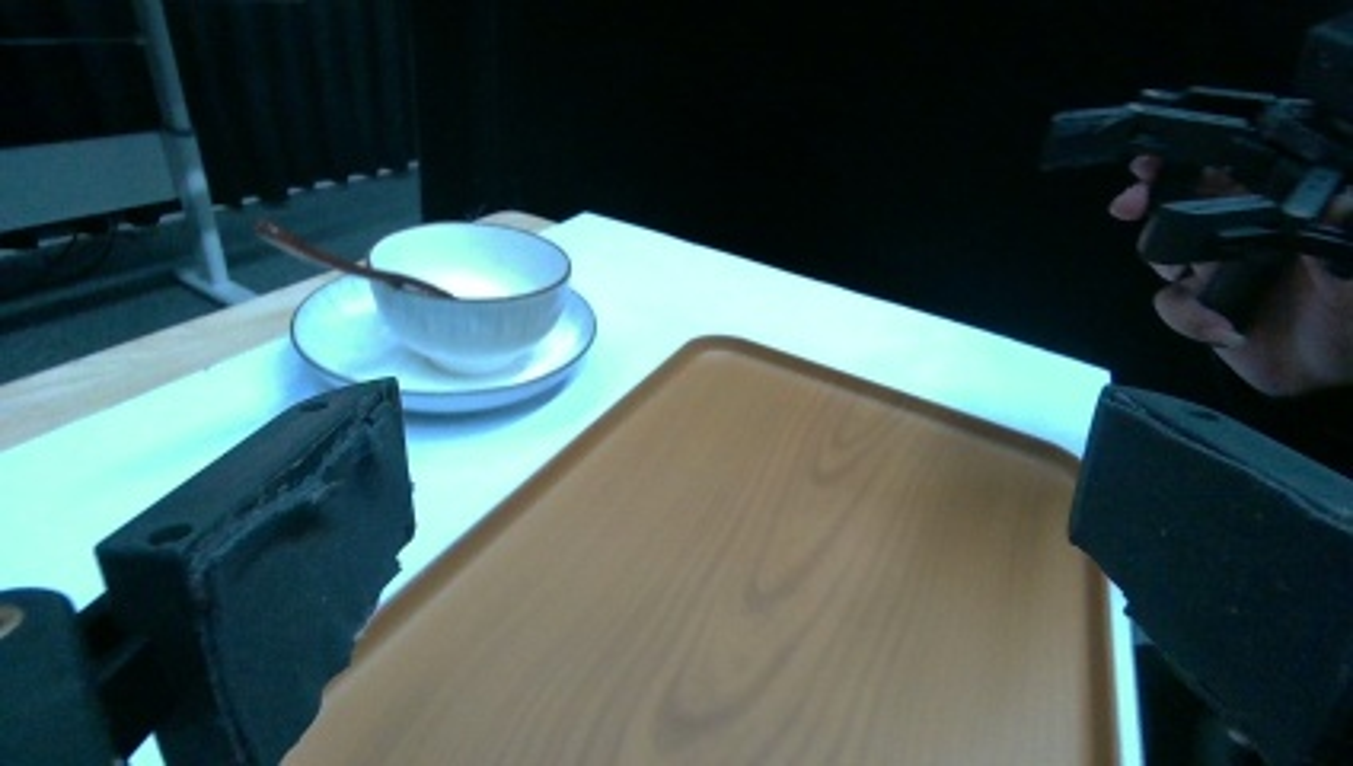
Operator: Could you check if the tray at (777, 582) is to the left or right of the bowl at (499, 266) in this image?
(A) left (B) right
Robot: (B) right
Operator: In the robot's view, is the bowl at (499, 266) narrower than 0.072 m?
(A) No (B) Yes
Robot: (A) No
Operator: In the image, should the bowl at (499, 266) move up or down to reach the tray at (777, 582)?
(A) down (B) up
Robot: (A) down
